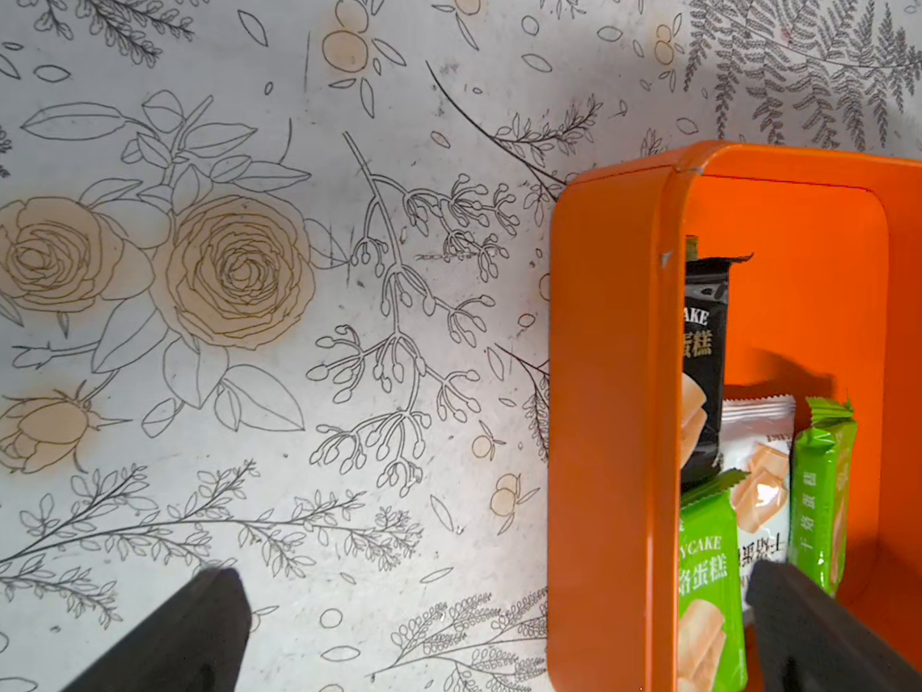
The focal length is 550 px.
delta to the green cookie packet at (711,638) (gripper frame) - Right by 7.6 cm, down by 9.6 cm and forward by 5.0 cm
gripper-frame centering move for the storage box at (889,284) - Right by 19.3 cm and down by 3.2 cm
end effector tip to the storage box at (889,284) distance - 25.8 cm
